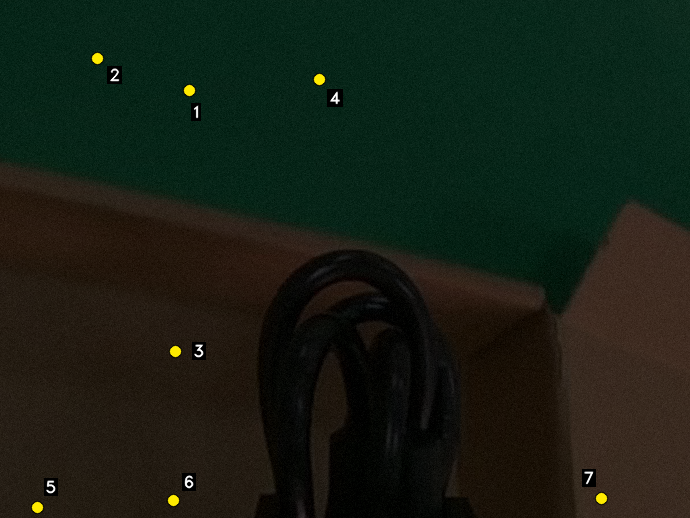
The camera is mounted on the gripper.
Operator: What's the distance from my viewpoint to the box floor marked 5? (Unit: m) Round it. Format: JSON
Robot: {"answer_m": 0.24}
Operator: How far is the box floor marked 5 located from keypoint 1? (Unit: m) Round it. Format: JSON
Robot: {"answer_m": 0.14}
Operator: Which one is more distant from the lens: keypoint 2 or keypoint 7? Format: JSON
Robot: {"answer": "keypoint 2"}
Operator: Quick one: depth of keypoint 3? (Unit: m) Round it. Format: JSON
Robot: {"answer_m": 0.27}
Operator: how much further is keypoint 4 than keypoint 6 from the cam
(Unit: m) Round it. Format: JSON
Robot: {"answer_m": 0.07}
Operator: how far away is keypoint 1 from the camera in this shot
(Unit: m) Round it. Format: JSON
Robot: {"answer_m": 0.30}
